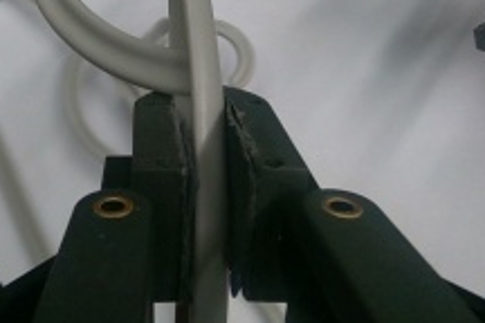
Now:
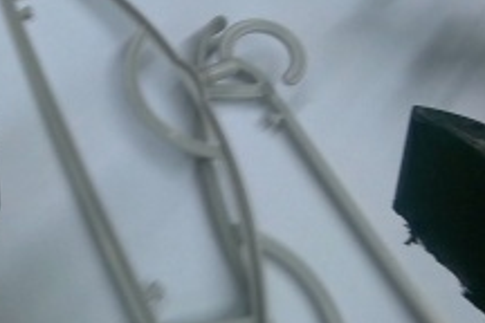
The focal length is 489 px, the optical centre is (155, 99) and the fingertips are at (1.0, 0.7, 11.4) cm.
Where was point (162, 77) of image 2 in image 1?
[106, 93]
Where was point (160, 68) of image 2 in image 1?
[104, 83]
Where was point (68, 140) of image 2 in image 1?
[11, 172]
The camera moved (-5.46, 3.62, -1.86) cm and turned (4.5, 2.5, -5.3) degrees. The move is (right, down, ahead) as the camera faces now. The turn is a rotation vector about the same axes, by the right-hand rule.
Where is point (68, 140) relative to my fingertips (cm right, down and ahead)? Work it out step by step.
Match in image 1: (11, 172)
Lens distortion: small
Without the rotation = (11, 172) rotated by (-4.5, -2.5, 5.3) degrees = (-23, 198)
Shift in x = -23 - 68 = -91 px
Pixels from centre = -23 - 155 = -178 px
Depth = (focal length · move right - pixels from centre · move ahead) / shift = (489 · (-5.46) - (-178) · (-1.86)) / (-91) = (-2669.94 - 331.08) / (-91) = -3001.02 / (-91) = 33.0 cm
Right of the camera = (x - centre x) · depth / focal length = (68 - 155) · 33.0 / 489 = -5.9 cm
Down from the camera = (y - centre y) · depth / focal length = (140 - 99) · 33.0 / 489 = 2.8 cm
From the fingertips = (right, down, depth) - fingertips = (-5.9, 2.8, 33.0) - (1.0, 0.7, 11.4) = (-6.9, 2.1, 21.6) cm
Would the fingertips close on that exact spot? no
